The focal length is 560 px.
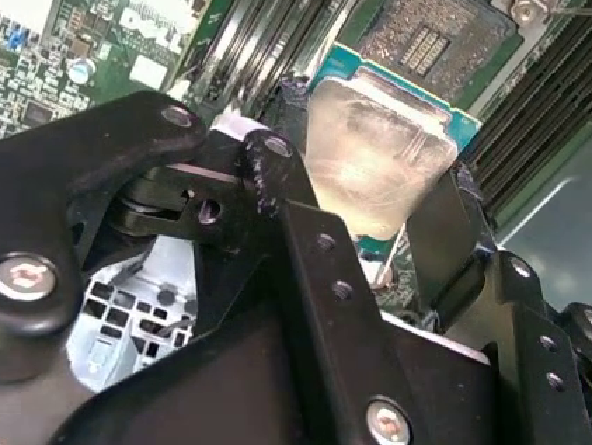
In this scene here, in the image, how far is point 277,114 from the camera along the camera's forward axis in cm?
13.4

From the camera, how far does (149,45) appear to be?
23.0 centimetres

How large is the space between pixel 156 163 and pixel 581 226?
201mm

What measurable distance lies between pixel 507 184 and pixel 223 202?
0.193 metres

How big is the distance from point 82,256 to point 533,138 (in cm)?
21.2

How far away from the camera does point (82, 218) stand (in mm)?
84

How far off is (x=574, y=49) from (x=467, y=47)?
4.5cm

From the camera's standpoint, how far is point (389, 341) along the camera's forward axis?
75 millimetres

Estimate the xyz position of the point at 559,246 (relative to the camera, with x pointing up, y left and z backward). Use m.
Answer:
(-0.011, -0.117, -0.241)

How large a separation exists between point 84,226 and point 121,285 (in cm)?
25.4

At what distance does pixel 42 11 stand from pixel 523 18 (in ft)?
0.613

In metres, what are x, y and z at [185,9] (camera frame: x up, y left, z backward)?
(0.085, 0.044, -0.220)

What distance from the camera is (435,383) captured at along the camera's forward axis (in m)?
0.082

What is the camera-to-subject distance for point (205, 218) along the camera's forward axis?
108 mm

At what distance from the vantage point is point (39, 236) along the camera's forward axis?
69 mm

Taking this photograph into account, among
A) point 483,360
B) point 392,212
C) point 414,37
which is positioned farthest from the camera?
point 414,37

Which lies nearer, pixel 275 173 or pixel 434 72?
pixel 275 173

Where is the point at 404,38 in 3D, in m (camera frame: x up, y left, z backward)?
(0.074, -0.044, -0.218)

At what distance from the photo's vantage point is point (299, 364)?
7.1 centimetres

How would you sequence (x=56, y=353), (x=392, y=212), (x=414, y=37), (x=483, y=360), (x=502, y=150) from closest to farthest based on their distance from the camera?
(x=56, y=353), (x=483, y=360), (x=392, y=212), (x=414, y=37), (x=502, y=150)

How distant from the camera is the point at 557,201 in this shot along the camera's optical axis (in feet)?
0.828

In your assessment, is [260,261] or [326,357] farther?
[260,261]

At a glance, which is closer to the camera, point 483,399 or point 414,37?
point 483,399
